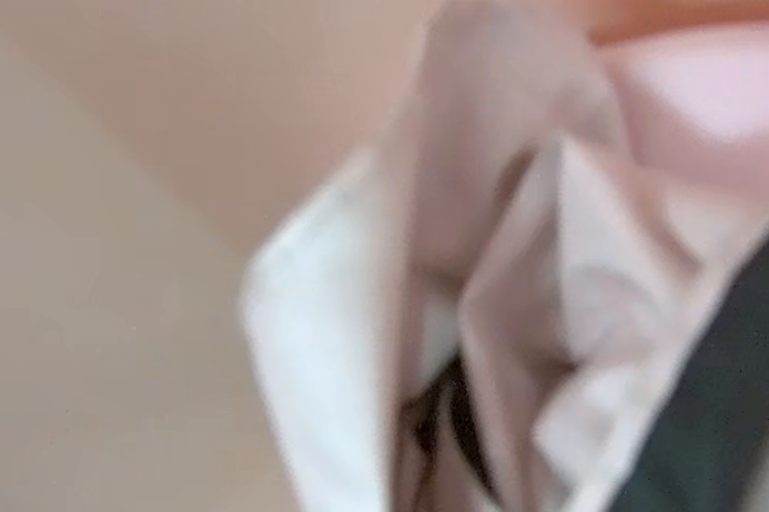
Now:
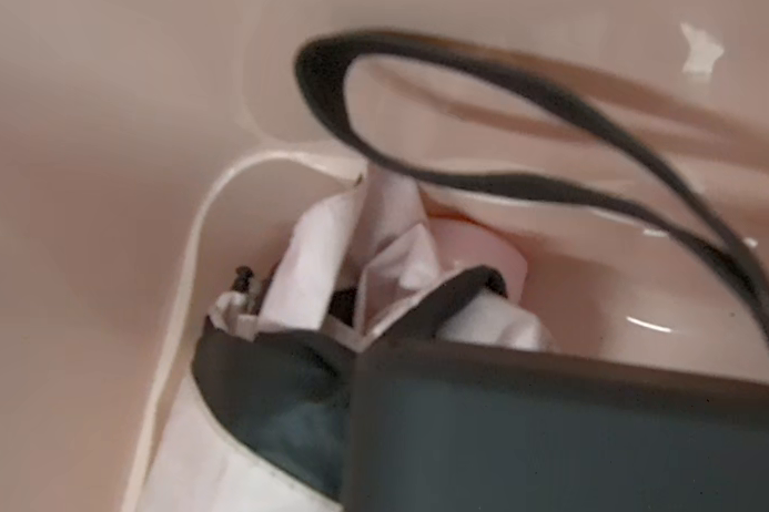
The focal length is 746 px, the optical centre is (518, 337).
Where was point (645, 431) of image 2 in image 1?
moved
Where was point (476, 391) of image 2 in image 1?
moved
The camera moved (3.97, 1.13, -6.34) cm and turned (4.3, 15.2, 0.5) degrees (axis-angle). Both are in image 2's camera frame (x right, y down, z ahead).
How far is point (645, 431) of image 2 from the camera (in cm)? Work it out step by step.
In image 1: it moved, so can't triangulate
Depth ≈ 6.0 cm
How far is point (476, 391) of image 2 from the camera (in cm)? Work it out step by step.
In image 1: it moved, so can't triangulate
Depth ≈ 6.2 cm
